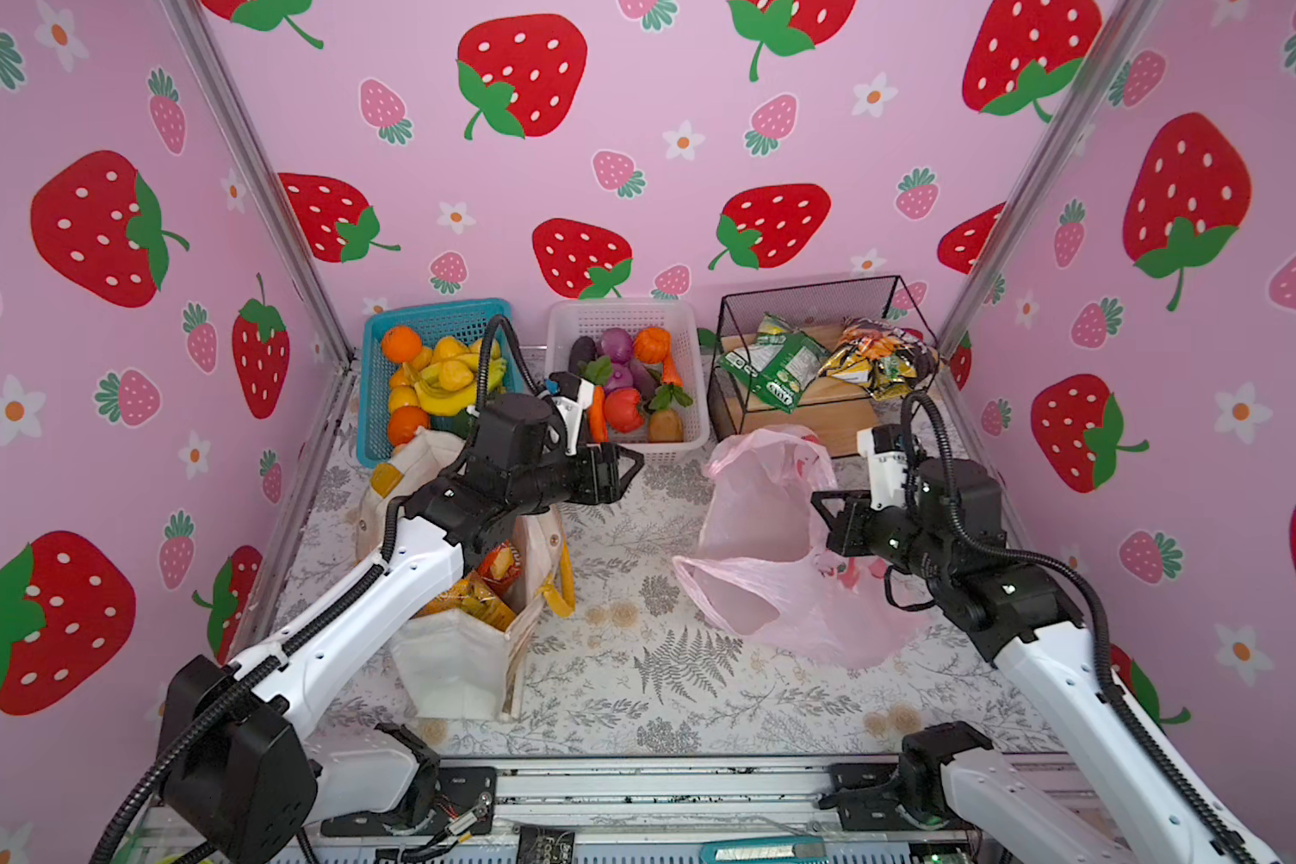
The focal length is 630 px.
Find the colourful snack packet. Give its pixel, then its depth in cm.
(887, 360), 92.4 cm
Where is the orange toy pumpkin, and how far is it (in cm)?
(653, 344), 116.7 cm
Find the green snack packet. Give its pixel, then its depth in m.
(780, 366), 0.936 m
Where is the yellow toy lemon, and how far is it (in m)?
(455, 376), 1.095 m
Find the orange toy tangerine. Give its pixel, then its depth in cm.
(402, 344), 114.8 cm
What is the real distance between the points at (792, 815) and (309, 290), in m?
1.09
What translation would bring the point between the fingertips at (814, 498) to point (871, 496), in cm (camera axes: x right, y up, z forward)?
2.9, 1.5, -9.9
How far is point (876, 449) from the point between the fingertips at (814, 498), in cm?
11.6
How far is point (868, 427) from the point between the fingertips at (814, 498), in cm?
12.2
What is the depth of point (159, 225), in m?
0.78
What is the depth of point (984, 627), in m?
0.54
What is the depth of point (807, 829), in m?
0.74
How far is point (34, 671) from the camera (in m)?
0.60
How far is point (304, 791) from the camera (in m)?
0.44
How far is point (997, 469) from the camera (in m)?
1.12
